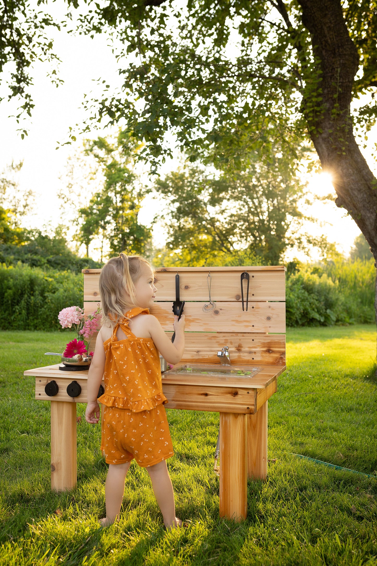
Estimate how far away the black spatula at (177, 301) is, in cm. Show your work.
Opposite edges: (178, 273), (174, 315)
Real span ≈ 30.1 cm
Span in the image = √((178 − 174)² + (315 − 273)²) = 42 px
Focal length ≈ 440 px
Depth = focal length × real span / span in the image = 440 × 30.1 / 42 = 315.3 cm
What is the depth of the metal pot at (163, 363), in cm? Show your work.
Opposite edges: (161, 355), (162, 372)
Real span ≈ 11.6 cm
Span in the image = √((162 − 161)² + (372 − 355)²) = 17 px
Depth = focal length × real span / span in the image = 440 × 11.6 / 17 = 300.2 cm
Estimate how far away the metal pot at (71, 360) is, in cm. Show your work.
Opposite edges: (44, 354), (92, 357)
Real span ≈ 32.3 cm
Span in the image = √((92 − 44)² + (357 − 354)²) = 48 px
Depth = focal length × real span / span in the image = 440 × 32.3 / 48 = 296.1 cm
